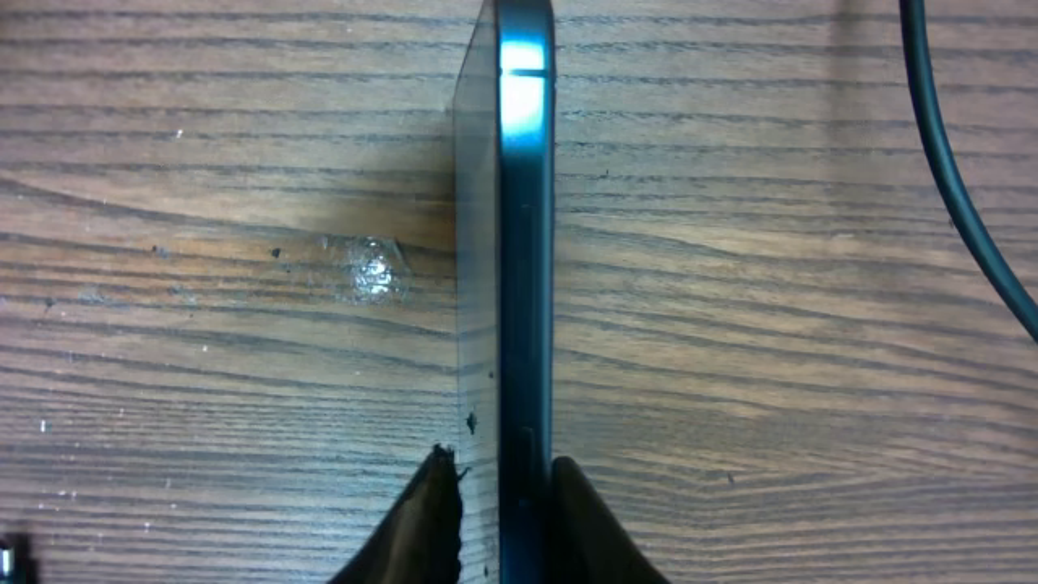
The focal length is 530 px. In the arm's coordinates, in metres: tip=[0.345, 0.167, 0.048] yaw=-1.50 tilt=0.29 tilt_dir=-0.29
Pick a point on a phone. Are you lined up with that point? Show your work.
Phone: pixel (524, 49)
Spot straight below the gripper: (512, 482)
Offset right in the image ~ -0.002 m
Offset up in the image ~ 0.066 m
Image right, in the arm's axes = (cos(yaw), sin(yaw)) = (cos(-1.50), sin(-1.50)) = (0.071, -0.997)
Image up, in the arm's axes = (-sin(yaw), cos(yaw)) = (0.997, 0.071)
Move = offset right * image right + offset up * image up = -0.002 * (0.071, -0.997) + 0.066 * (0.997, 0.071) = (0.066, 0.007) m
Target = tip + move = (0.345, 0.167) + (0.066, 0.007) = (0.411, 0.174) m
Length of the move = sqrt(0.066**2 + 0.007**2) = 0.066 m
Lined up (within 0.02 m)? 0.066 >= 0.02, so no
